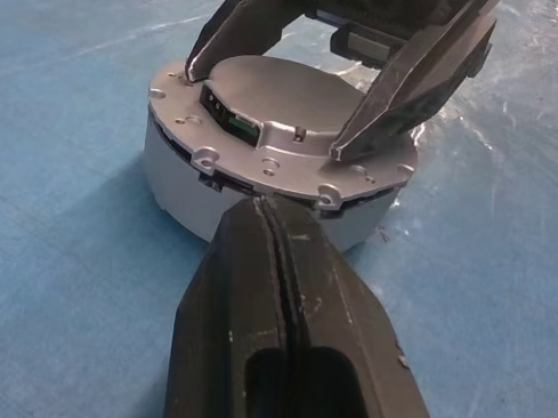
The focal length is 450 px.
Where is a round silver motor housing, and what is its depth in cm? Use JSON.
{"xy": [247, 131], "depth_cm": 13.6}
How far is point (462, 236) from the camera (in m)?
0.185
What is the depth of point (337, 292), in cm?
6.5
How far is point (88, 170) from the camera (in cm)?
17.5
